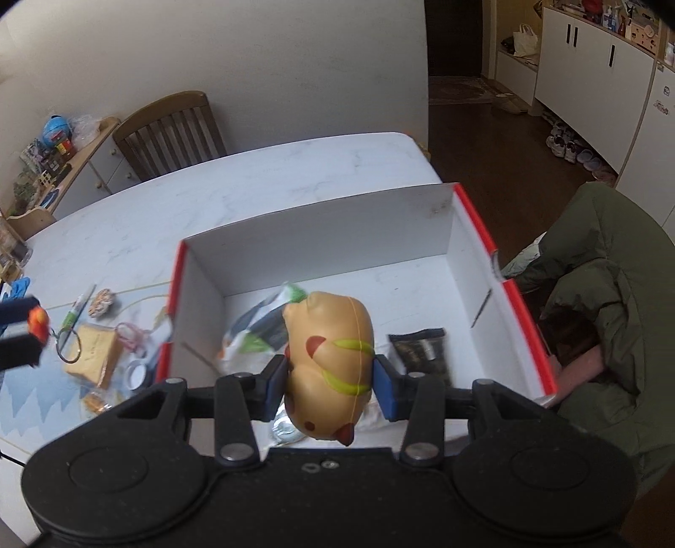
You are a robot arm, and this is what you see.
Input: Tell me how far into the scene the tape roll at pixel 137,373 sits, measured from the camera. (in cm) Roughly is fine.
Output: I'd say 33 cm.
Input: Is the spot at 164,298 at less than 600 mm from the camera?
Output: yes
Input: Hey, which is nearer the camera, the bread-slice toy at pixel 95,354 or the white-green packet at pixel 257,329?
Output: It's the white-green packet.
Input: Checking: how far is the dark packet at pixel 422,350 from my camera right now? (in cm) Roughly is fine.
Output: It's about 27 cm away.
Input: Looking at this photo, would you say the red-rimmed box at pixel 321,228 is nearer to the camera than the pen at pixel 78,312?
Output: yes
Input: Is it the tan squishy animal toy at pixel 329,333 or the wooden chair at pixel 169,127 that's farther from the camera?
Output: The wooden chair is further away.
